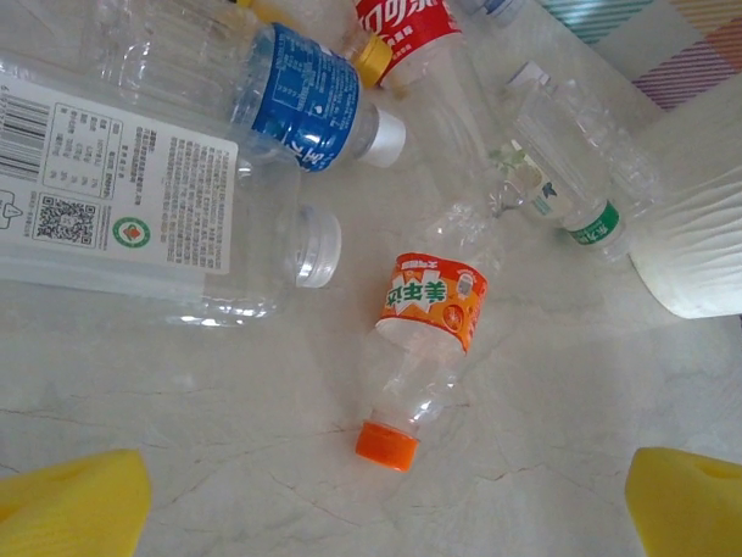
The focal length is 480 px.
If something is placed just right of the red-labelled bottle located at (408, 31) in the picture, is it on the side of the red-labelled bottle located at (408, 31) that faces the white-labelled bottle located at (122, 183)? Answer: no
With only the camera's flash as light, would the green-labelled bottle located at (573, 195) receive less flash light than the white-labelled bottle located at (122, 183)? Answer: yes
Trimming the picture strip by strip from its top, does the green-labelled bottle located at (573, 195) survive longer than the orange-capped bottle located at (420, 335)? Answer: no
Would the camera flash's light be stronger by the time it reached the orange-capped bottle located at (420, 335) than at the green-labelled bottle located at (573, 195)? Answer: yes
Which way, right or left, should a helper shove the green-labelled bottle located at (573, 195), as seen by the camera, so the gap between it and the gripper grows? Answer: right
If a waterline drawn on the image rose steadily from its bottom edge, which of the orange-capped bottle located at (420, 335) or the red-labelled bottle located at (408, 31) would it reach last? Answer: the red-labelled bottle
